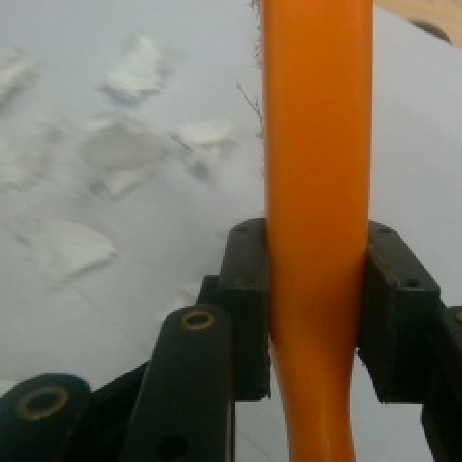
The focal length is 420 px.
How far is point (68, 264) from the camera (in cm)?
21.4
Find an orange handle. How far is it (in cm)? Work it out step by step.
Location: (316, 31)
Edges: (268, 231), (364, 231)
Apparent span = 364 − 268 = 96 px
True span ≈ 2.0 cm
Distance = focal length × true span ÷ apparent span = 420 × 2.0 ÷ 96 = 8.8 cm
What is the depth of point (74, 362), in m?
0.197
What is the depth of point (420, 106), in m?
0.281
